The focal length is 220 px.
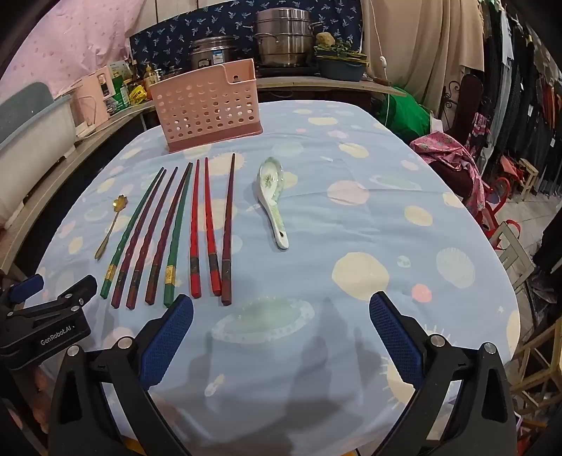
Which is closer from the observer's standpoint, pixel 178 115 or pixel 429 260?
pixel 429 260

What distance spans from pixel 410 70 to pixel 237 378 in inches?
63.55

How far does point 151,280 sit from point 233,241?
8.9cm

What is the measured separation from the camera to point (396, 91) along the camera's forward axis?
2.232 ft

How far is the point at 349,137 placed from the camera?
0.341m

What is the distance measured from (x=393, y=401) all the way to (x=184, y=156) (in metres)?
0.417

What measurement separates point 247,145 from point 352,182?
183mm

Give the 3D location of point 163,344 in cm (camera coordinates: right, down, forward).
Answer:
(-5.0, 4.6, 7.3)

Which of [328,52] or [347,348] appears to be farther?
[328,52]

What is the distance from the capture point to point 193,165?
309mm

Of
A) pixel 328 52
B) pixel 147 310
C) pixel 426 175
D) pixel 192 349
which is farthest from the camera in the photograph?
pixel 328 52

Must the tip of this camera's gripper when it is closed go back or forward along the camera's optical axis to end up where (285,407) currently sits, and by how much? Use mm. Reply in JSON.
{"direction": "back", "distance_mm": 24}

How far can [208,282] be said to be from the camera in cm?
17.3

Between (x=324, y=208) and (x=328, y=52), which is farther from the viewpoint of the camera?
(x=328, y=52)

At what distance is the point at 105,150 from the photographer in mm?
545

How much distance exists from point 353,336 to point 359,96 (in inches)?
38.99

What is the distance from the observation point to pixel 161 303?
0.159 m

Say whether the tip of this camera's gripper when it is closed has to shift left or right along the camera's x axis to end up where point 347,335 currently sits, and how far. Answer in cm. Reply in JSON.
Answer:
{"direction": "right", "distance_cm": 4.5}

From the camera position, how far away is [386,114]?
86.0 centimetres

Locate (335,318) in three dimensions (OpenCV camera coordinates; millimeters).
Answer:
(38, 59, 146)

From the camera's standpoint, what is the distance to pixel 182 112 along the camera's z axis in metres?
0.304

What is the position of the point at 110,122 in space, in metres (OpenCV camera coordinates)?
(-0.589, -0.388, 0.495)

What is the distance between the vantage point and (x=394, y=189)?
240 millimetres

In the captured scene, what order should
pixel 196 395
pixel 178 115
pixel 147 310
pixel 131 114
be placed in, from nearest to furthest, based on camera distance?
pixel 196 395 → pixel 147 310 → pixel 178 115 → pixel 131 114

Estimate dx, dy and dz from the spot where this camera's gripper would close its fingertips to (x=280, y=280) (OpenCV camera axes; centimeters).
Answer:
(-0.2, -0.1, 4.1)

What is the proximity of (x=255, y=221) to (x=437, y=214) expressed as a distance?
208 millimetres

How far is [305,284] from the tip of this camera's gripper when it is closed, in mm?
41
